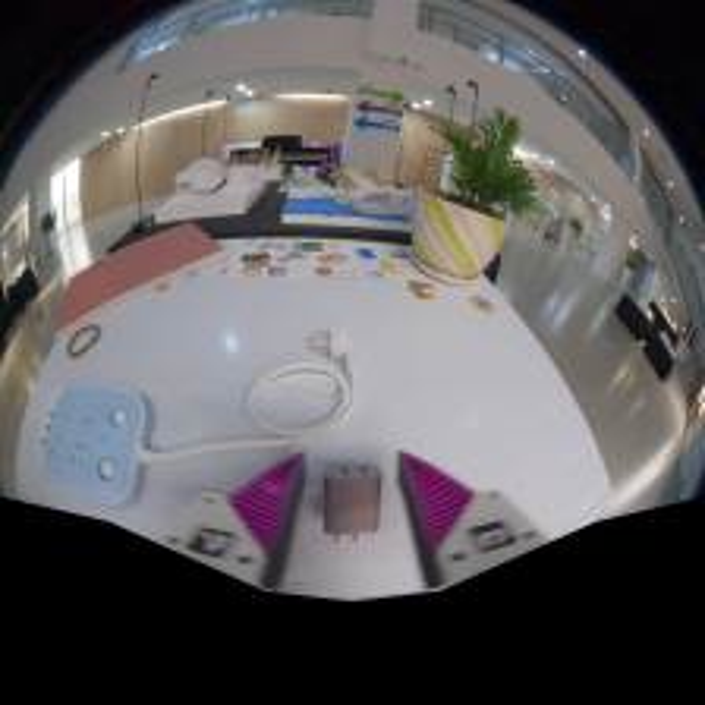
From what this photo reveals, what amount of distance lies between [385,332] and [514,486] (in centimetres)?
23.9

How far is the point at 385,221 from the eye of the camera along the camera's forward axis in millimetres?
687

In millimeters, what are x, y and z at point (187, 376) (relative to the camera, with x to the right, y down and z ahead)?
(-174, 26, 251)

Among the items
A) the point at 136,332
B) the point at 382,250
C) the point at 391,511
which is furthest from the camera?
the point at 382,250

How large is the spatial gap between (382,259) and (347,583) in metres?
0.51

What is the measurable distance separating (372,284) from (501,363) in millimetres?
234

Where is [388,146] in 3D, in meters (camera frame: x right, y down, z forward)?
(0.437, -2.508, 2.646)

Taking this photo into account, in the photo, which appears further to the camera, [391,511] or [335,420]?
[335,420]

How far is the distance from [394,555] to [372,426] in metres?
0.12

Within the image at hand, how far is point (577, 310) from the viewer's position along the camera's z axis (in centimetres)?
277.7

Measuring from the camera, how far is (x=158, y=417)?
210 mm

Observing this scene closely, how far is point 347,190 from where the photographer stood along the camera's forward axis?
0.72 metres

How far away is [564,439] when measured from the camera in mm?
252

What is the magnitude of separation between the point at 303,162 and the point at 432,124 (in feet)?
10.66

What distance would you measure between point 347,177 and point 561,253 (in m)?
7.11

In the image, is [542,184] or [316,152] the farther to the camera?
[542,184]

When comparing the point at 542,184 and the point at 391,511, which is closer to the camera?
the point at 391,511

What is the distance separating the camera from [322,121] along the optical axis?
3668mm

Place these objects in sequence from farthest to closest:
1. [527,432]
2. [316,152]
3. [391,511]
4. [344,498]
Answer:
1. [316,152]
2. [527,432]
3. [391,511]
4. [344,498]

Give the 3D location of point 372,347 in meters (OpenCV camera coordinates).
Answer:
(0.024, -0.004, 0.325)

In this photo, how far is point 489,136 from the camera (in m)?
0.32

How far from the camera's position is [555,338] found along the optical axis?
2.10 meters

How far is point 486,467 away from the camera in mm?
222
